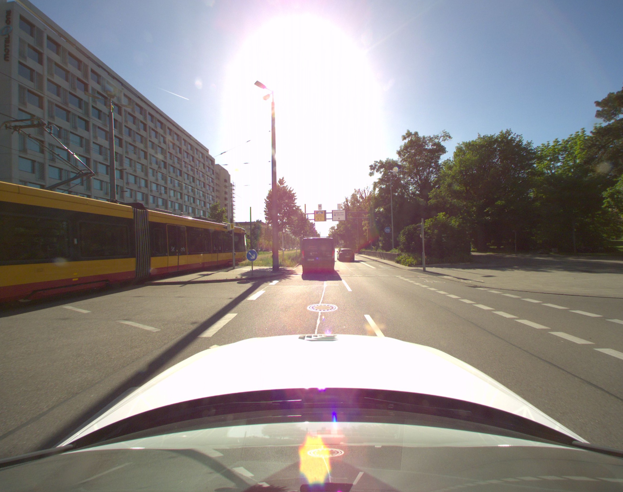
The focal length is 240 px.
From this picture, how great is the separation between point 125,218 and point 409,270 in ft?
51.2

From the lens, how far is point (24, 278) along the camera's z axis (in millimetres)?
6413

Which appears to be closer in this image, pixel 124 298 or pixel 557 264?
pixel 124 298

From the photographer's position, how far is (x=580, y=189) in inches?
936

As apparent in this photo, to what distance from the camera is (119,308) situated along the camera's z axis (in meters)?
6.18

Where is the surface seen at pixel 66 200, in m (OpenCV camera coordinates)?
(-7.64, -1.40, 7.47)

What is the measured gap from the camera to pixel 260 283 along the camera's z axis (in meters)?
10.0

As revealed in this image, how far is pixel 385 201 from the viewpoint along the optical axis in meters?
32.9

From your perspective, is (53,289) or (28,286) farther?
(53,289)

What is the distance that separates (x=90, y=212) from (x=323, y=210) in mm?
30358

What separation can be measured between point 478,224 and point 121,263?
150ft

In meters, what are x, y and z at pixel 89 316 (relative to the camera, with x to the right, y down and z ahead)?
(-5.14, 1.61, 5.55)

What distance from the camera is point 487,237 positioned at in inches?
1724

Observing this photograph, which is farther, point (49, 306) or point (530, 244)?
point (530, 244)

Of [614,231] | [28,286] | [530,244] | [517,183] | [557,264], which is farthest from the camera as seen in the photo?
[530,244]

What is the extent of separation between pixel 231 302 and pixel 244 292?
1417mm

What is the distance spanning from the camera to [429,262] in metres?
18.0

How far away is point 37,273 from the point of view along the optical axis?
6.66m

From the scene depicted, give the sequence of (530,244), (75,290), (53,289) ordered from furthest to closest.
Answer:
(530,244)
(75,290)
(53,289)

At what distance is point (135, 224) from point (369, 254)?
99.6 ft

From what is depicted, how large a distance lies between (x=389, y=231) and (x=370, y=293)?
19069 mm

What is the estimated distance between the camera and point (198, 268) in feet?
46.9

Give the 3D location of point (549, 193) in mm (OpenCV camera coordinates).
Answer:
(26707, -5847, 26038)
